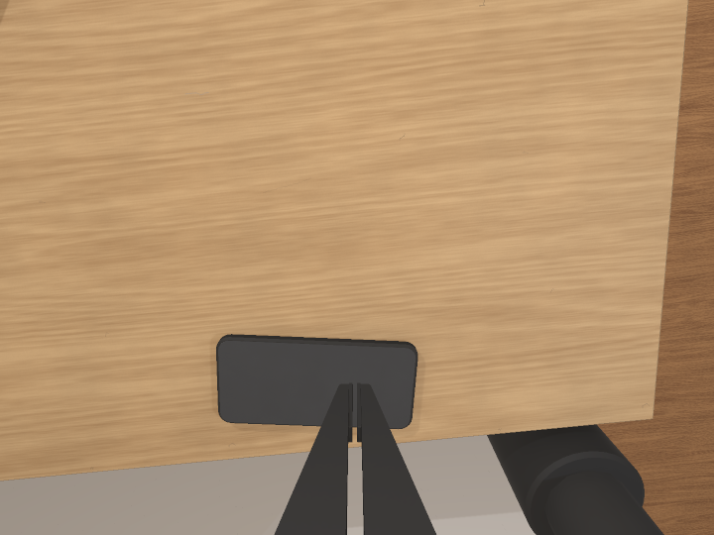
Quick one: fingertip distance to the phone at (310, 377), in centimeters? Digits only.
21.3
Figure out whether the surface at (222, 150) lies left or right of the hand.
left
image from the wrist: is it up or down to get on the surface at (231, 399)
down
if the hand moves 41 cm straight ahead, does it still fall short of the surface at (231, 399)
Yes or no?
no
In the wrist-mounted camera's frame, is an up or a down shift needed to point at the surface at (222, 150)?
up
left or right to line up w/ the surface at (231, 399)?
left
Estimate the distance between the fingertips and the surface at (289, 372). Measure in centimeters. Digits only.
21.3
